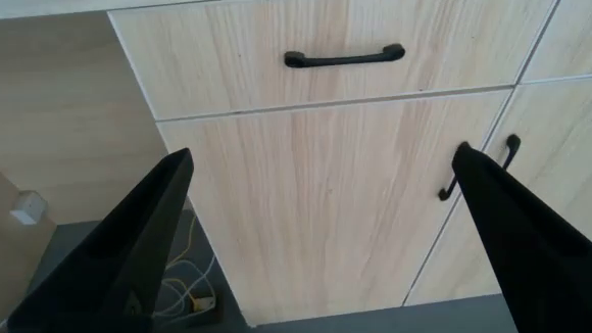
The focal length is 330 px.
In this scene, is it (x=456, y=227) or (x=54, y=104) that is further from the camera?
(x=54, y=104)

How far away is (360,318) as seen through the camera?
1.004 m

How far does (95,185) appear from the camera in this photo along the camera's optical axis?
1.242 m

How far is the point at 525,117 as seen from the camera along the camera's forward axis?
1.661 ft

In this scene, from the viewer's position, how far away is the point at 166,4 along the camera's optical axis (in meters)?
0.305

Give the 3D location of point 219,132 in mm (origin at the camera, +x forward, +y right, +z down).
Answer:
(437, -98, -44)

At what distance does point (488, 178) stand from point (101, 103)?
1072 mm

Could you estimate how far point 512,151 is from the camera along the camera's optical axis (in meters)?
0.528

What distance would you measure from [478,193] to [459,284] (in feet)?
3.354

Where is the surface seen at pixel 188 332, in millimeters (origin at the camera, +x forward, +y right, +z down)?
(1014, -326, 503)

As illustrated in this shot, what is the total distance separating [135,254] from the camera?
2.97 inches

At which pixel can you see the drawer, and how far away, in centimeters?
[332,70], 38.3 centimeters

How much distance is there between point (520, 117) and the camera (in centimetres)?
50.3

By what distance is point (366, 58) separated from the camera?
35.9cm

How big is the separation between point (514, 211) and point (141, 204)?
0.328 feet

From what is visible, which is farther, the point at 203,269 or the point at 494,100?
the point at 203,269

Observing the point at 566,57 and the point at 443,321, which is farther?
the point at 443,321

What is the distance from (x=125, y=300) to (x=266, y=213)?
0.552 meters
